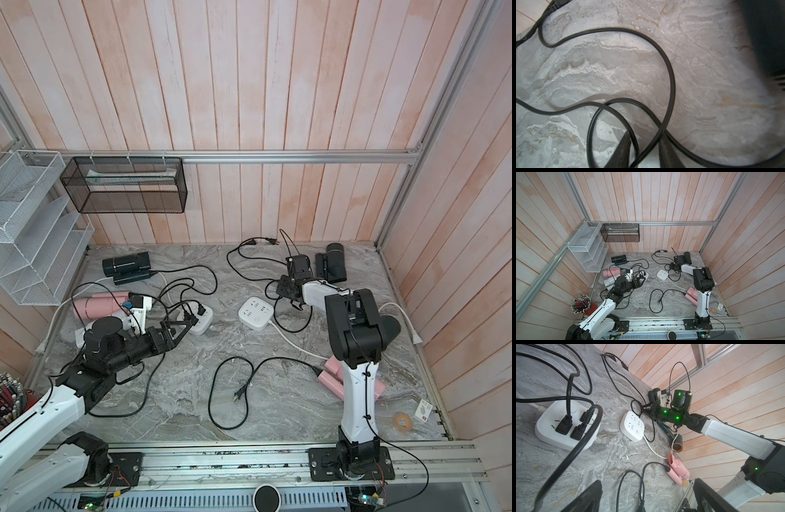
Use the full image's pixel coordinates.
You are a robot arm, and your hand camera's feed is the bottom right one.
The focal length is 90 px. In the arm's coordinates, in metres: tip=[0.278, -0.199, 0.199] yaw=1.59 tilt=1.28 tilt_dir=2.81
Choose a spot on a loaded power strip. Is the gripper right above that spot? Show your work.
Loaded power strip: at (545, 428)
Spot straight below the gripper: (579, 495)
Error right in the picture: about -0.101 m
Error up in the picture: about 0.084 m
Picture right, in the arm's axes = (cos(yaw), sin(yaw)) = (cos(1.59), sin(1.59)) = (-0.019, 1.000)
Picture up, in the arm's axes = (-sin(yaw), cos(yaw)) = (-1.000, -0.019)
Move = error right * picture right + error up * picture up = -0.101 * (-0.019, 1.000) + 0.084 * (-1.000, -0.019) = (-0.082, -0.103) m
Target = tip + move = (0.278, -0.199) + (-0.082, -0.103) = (0.196, -0.302) m
Distance to move = sqrt((-0.082)^2 + (-0.103)^2) = 0.132 m
Lined up (within 0.02 m)? 0.132 >= 0.02, so no
